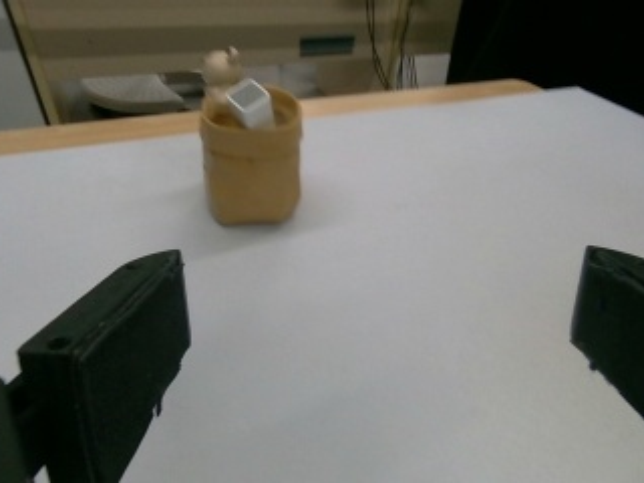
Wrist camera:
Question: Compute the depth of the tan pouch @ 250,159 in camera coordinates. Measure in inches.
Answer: 10.8 in

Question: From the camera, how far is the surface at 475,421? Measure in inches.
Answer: 8.3 in

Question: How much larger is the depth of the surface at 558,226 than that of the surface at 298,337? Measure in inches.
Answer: 4.1 in

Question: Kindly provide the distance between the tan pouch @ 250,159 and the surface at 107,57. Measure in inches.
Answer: 49.0 in

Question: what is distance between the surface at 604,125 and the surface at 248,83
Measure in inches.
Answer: 18.7 in

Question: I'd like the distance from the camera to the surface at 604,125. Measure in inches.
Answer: 20.6 in

